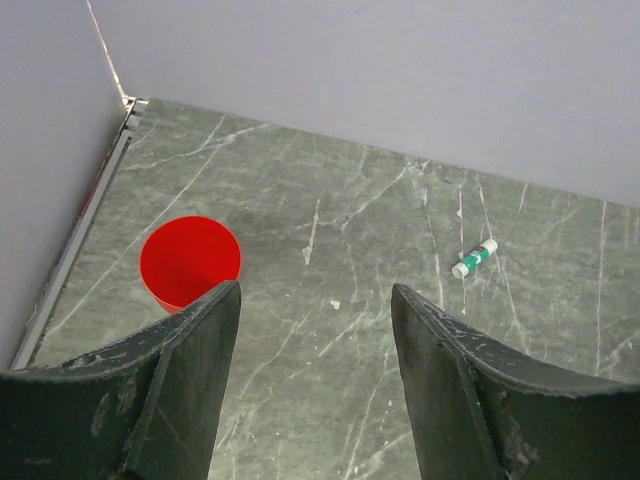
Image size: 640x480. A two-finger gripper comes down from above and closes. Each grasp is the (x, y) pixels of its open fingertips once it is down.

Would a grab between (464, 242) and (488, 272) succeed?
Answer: Yes

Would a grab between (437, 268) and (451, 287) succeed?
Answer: No

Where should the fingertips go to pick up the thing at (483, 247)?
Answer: [[463, 248], [482, 270]]

